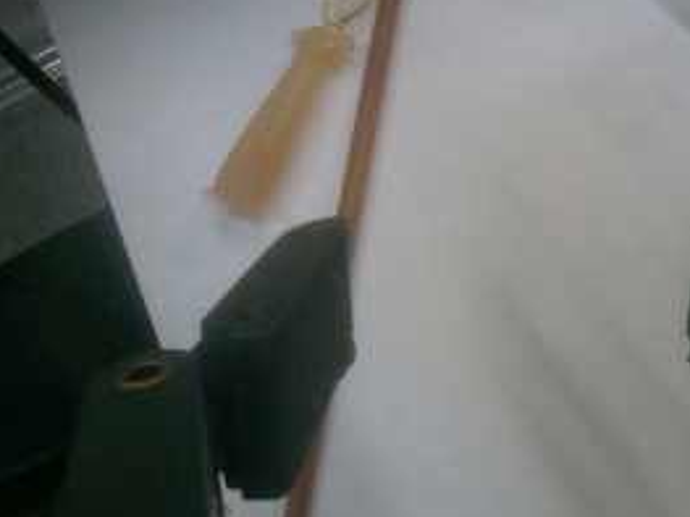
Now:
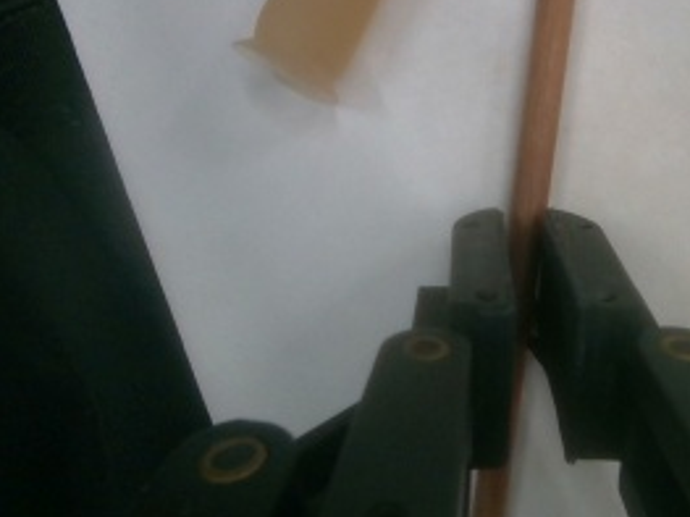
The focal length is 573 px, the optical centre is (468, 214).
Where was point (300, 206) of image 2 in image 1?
hidden
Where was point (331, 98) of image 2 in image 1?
[261, 219]
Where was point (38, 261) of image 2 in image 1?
[78, 373]
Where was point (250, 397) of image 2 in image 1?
hidden
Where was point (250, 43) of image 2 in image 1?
[212, 190]
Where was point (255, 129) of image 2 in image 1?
[218, 244]
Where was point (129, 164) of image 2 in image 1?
[144, 275]
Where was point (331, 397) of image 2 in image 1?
hidden
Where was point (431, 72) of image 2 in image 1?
[317, 196]
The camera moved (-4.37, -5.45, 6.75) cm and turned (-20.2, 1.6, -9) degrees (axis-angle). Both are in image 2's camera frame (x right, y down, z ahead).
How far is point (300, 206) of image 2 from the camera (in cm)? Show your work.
Match in image 1: hidden, so can't triangulate
Estimated depth ~ 11.5 cm
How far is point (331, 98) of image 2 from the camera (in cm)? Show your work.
Match in image 1: (261, 219)
Lens distortion: small
Corrected for the turn = (261, 219) rotated by (20.2, -1.6, 9) degrees = (245, -29)
Shift in y = -29 - 98 = -127 px
Pixels from centre = -29 - 214 = -243 px
Depth = (focal length * move down - pixels from centre * move ahead) / shift = (573 * (-5.45) - (-243) * 6.75) / (-127) = (-3122.85 - (-1640.25)) / (-127) = -1482.6 / (-127) = 11.7 cm
